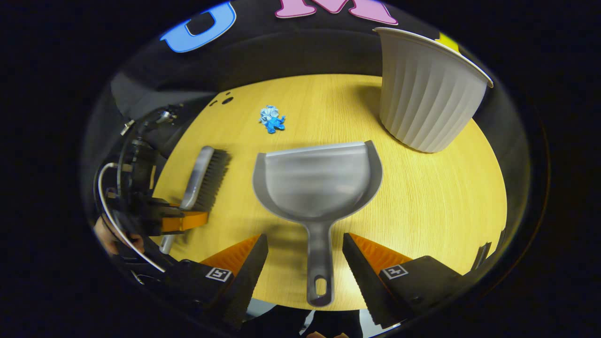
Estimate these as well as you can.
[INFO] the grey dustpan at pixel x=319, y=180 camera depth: 228 mm
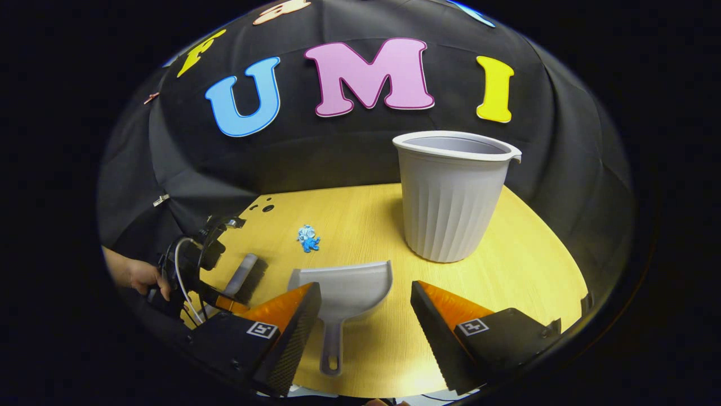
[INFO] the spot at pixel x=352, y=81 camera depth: 382 mm
